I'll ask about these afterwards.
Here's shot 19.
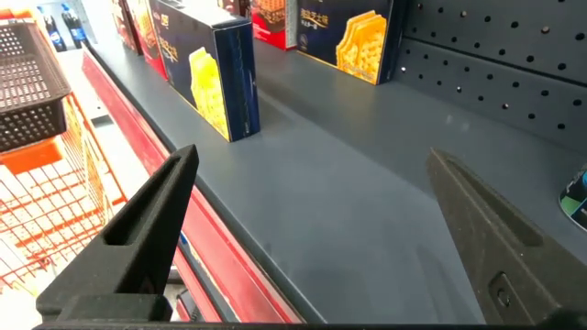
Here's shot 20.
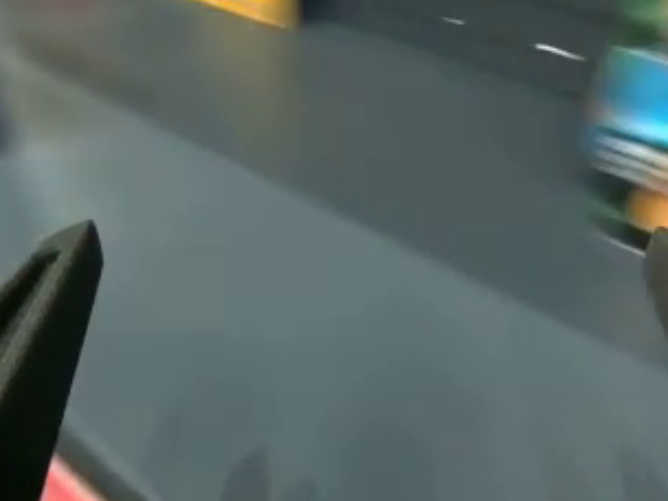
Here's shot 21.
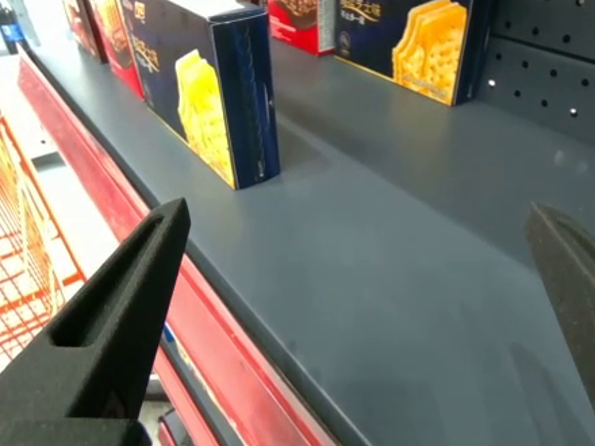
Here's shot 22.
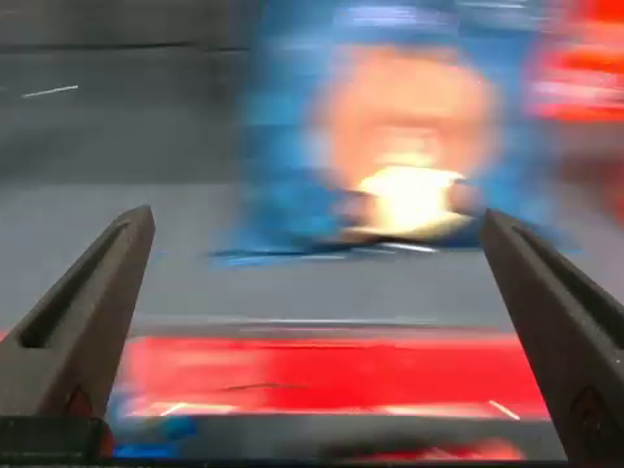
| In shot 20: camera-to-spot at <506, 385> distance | 8.0 inches |
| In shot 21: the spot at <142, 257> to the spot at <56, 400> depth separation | 1.3 inches |
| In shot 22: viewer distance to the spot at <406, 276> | 9.0 inches |
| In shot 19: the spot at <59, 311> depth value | 2.4 inches |
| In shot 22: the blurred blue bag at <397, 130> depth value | 7.8 inches |
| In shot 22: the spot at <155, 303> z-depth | 8.4 inches |
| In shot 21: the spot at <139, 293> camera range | 3.6 inches |
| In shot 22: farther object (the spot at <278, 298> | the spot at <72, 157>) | the spot at <72, 157> |
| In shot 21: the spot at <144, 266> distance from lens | 3.8 inches |
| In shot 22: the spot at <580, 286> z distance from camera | 3.7 inches |
